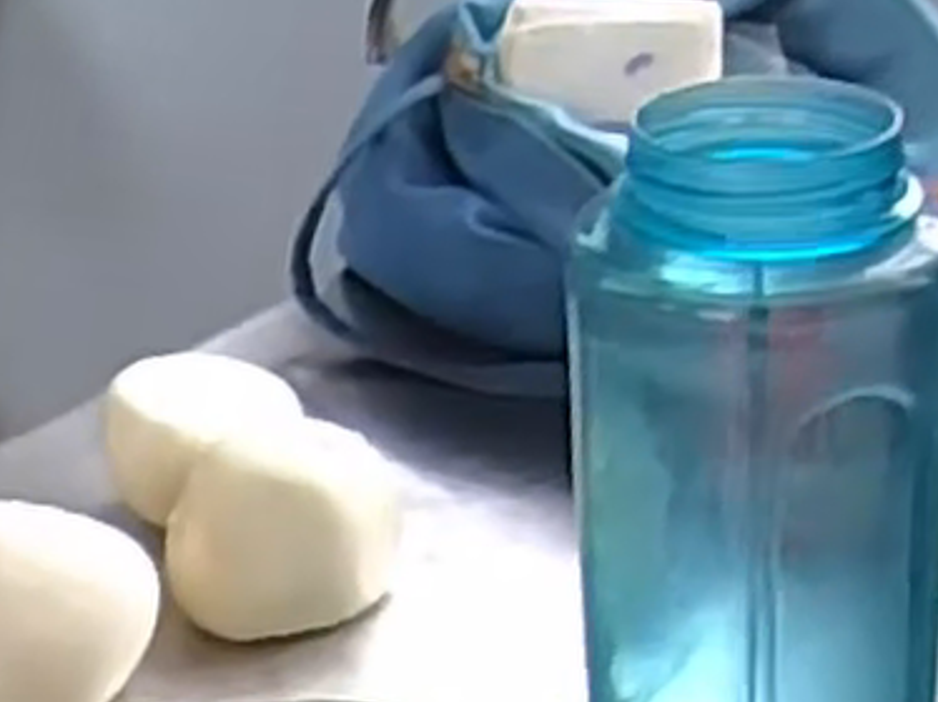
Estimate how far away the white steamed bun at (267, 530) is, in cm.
68.2
